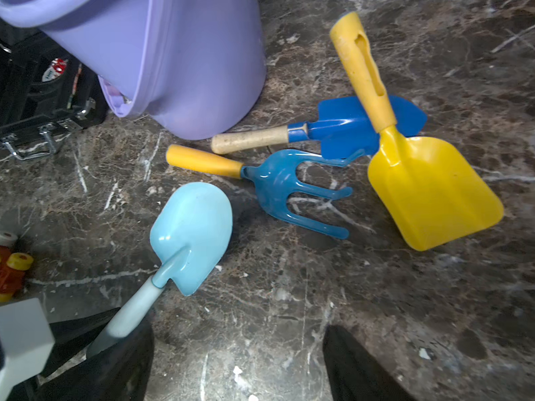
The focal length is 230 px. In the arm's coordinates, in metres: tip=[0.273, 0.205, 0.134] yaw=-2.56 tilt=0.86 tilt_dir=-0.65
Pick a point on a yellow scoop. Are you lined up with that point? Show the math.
Yellow scoop: at (440, 202)
Spot straight below the gripper: (286, 311)
Gap right in the picture ~ 0.129 m
Gap up in the picture ~ 0.080 m
Picture right, in the arm's axes = (cos(yaw), sin(yaw)) = (cos(-2.56), sin(-2.56)) = (-0.836, -0.549)
Picture up, in the arm's axes = (-sin(yaw), cos(yaw)) = (0.549, -0.836)
Move = gap right * picture right + gap up * picture up = 0.129 * (-0.836, -0.549) + 0.080 * (0.549, -0.836) = (-0.064, -0.138) m
Goal = tip + move = (0.273, 0.205) + (-0.064, -0.138) = (0.209, 0.067) m
Distance to move = sqrt((-0.064)**2 + (-0.138)**2) = 0.152 m
Lined up (within 0.02 m)? 0.152 >= 0.02, so no
